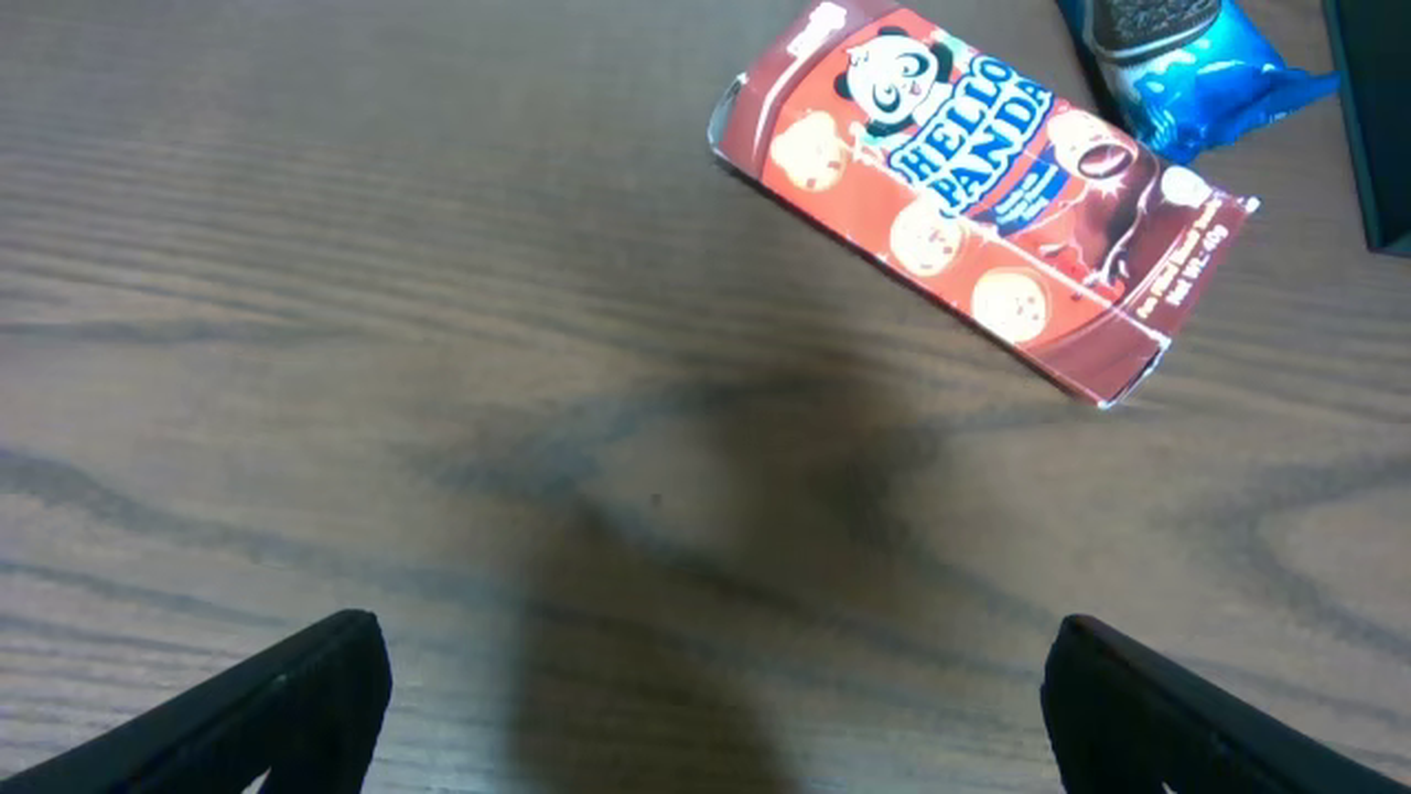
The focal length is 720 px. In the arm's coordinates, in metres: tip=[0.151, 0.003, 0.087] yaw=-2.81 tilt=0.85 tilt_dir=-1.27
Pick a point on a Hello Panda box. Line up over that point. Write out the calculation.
Hello Panda box: pixel (977, 184)
Spot straight below the gripper: (693, 672)
Offset right in the image ≈ 0.077 m
Offset up in the image ≈ 0.127 m
Image right, in the arm's axes = (cos(yaw), sin(yaw)) = (cos(-2.81), sin(-2.81)) = (-0.946, -0.326)
Image up, in the arm's axes = (-sin(yaw), cos(yaw)) = (0.326, -0.946)
Move = offset right × image right + offset up × image up = 0.077 × (-0.946, -0.326) + 0.127 × (0.326, -0.946) = (-0.031, -0.145) m
Goal = tip + move = (0.151, 0.003) + (-0.031, -0.145) = (0.120, -0.142) m
Length of the move = √((-0.031)² + (-0.145)²) = 0.148 m
Lined up already (within 0.02 m)? 0.148 ≥ 0.02, so no
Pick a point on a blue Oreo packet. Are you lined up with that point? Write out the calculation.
Blue Oreo packet: pixel (1202, 84)
Spot straight below the gripper: (693, 672)
Offset right in the image ≈ 0.158 m
Offset up in the image ≈ 0.172 m
Image right, in the arm's axes = (cos(yaw), sin(yaw)) = (cos(-2.81), sin(-2.81)) = (-0.946, -0.326)
Image up, in the arm's axes = (-sin(yaw), cos(yaw)) = (0.326, -0.946)
Move = offset right × image right + offset up × image up = 0.158 × (-0.946, -0.326) + 0.172 × (0.326, -0.946) = (-0.093, -0.214) m
Goal = tip + move = (0.151, 0.003) + (-0.093, -0.214) = (0.058, -0.211) m
Length of the move = √((-0.093)² + (-0.214)²) = 0.233 m
Lined up (within 0.02 m)? 0.233 ≥ 0.02, so no
